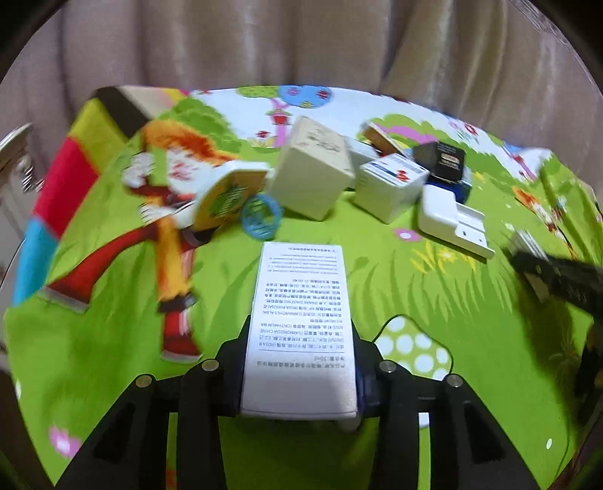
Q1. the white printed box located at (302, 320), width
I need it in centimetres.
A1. 4.0 centimetres

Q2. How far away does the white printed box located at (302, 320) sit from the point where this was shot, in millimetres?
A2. Roughly 91 millimetres from the viewpoint.

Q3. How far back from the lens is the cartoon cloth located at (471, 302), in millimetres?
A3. Somewhere near 136 millimetres.

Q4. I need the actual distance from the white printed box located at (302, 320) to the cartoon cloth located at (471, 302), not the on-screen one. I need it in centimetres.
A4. It comes to 13.5 centimetres.

